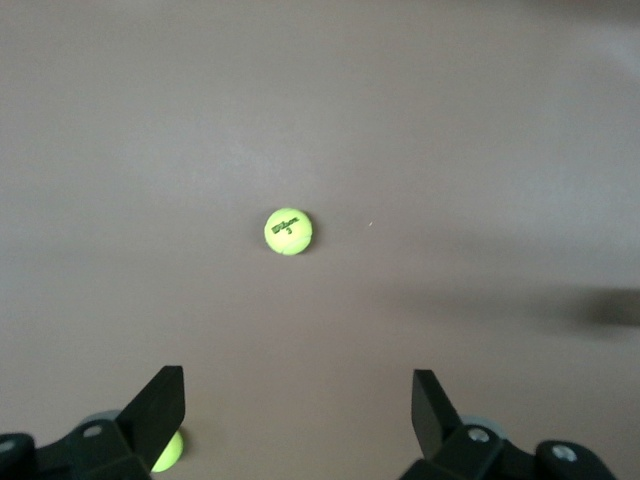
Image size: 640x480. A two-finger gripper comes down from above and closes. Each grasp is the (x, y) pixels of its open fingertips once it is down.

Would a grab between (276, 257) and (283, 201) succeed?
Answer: Yes

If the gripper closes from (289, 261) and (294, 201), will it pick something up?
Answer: Yes

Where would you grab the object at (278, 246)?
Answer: [[276, 204], [303, 256]]

